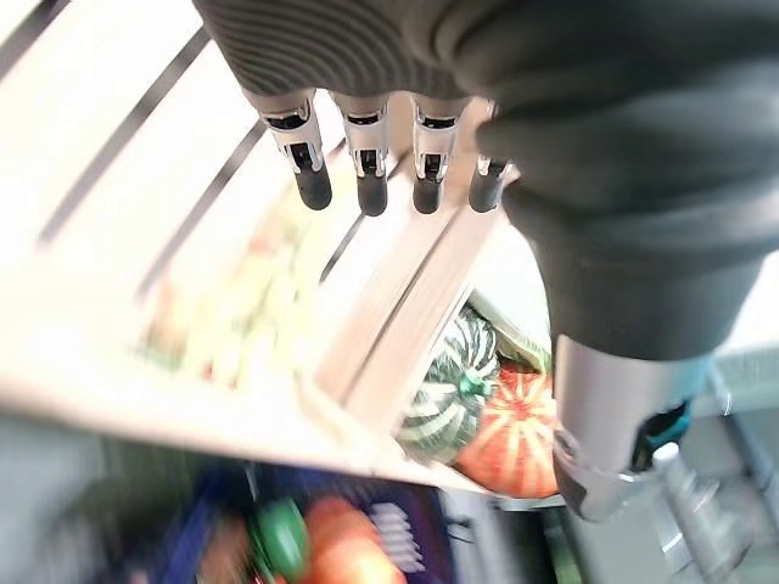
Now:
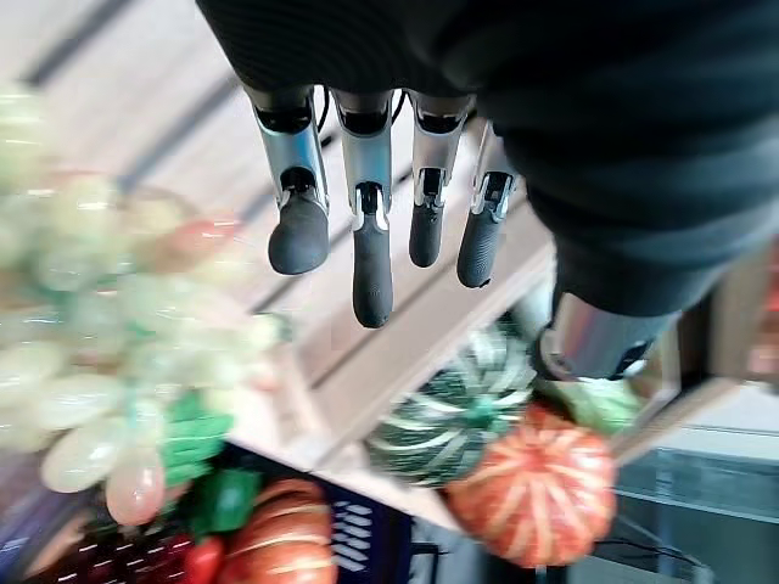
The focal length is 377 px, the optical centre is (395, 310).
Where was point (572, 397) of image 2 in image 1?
[530, 351]
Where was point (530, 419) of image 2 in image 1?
[504, 380]
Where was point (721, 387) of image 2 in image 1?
hidden
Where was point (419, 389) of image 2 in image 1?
[423, 380]
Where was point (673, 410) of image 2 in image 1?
hidden
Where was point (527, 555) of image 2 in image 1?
[538, 486]
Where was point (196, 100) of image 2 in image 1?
[198, 209]
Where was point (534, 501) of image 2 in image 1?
[530, 442]
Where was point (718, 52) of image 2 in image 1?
on the gripper
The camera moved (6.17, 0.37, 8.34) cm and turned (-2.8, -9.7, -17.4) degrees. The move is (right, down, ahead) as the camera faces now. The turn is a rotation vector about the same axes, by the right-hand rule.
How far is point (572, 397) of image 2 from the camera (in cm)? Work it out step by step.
In image 1: (530, 351)
Lens distortion: small
Corrected for the turn = (530, 351) rotated by (2.8, 9.7, 17.4) degrees = (588, 386)
Shift in x = 588 - 572 = 16 px
Pixels from centre = 588 - 395 = 193 px
Depth = (focal length × move right - pixels from centre × move ahead) / shift = (377 × 6.17 - 193 × 8.34) / 16 = (2326.09 - 1609.62) / 16 = 716.47 / 16 = 44.8 cm
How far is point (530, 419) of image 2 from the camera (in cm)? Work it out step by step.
In image 1: (504, 380)
Lens distortion: small
Corrected for the turn = (504, 380) rotated by (2.8, 9.7, 17.4) degrees = (550, 406)
Shift in x = 550 - 530 = 20 px
Pixels from centre = 550 - 395 = 155 px
Depth = (focal length × move right - pixels from centre × move ahead) / shift = (377 × 6.17 - 155 × 8.34) / 20 = (2326.09 - 1292.7) / 20 = 1033.39 / 20 = 51.7 cm
